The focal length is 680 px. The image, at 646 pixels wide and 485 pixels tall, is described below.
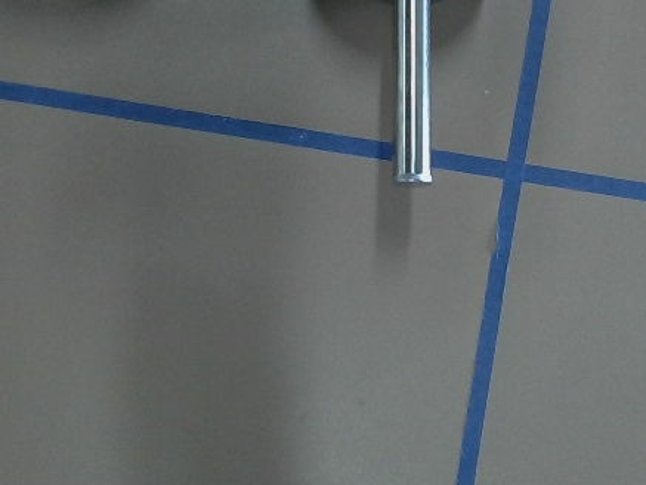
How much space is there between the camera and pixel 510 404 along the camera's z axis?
375 millimetres

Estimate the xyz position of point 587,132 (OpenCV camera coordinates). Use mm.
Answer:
(146, -60, 367)

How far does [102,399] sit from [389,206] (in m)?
0.188

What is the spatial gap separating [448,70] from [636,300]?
0.163 meters

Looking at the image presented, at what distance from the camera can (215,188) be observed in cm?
37.5

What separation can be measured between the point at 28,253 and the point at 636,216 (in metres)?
0.332

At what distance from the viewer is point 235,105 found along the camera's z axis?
1.224ft

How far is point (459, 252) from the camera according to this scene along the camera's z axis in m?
0.373

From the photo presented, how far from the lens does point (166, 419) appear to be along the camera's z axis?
382 mm

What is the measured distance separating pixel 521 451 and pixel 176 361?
0.194m

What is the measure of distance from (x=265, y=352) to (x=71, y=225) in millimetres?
126

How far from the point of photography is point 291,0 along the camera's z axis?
36.9cm

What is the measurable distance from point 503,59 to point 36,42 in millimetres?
256

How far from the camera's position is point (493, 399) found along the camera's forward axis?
376mm

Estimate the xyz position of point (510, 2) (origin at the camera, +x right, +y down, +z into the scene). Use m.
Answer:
(0.103, -0.132, 0.365)

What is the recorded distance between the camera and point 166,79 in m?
0.373

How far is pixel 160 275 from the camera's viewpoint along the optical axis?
0.379 meters

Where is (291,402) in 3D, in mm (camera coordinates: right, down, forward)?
(-17, 87, 379)
